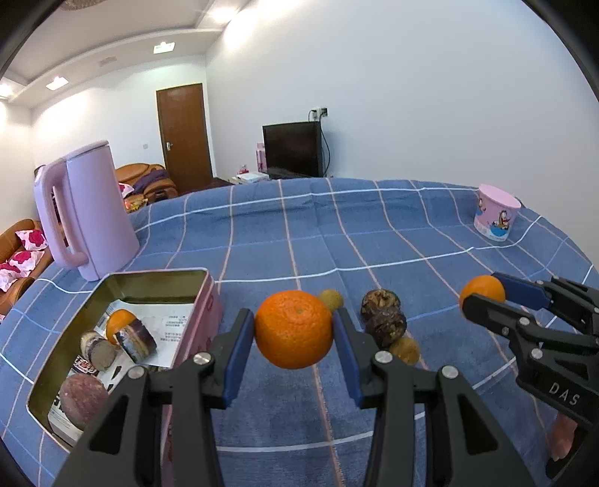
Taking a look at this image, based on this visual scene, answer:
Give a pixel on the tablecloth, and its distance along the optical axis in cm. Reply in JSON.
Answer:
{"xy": [337, 232], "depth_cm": 35.4}

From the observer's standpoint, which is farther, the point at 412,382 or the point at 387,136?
the point at 387,136

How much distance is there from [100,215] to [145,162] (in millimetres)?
3992

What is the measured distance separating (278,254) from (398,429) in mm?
275

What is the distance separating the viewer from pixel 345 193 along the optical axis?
0.39 m

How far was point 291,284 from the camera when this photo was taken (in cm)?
25.4

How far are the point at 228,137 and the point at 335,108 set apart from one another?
2.28 m

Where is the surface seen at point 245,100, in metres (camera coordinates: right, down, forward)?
(-0.576, -1.910, 2.294)

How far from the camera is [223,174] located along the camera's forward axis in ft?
12.30

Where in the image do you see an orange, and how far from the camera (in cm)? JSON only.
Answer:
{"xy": [294, 329], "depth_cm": 11.0}

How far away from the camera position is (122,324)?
0.17 metres

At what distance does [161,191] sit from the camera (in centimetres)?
270.8

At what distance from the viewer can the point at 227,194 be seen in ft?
1.29

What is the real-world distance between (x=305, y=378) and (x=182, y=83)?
466.5 centimetres

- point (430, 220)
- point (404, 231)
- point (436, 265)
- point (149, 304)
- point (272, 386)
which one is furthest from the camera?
point (430, 220)

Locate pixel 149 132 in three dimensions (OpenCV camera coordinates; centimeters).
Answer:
(-248.8, -213.4, 296.5)

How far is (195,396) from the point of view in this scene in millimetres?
56

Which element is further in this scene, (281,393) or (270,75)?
(270,75)

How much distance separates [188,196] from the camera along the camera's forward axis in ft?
1.30
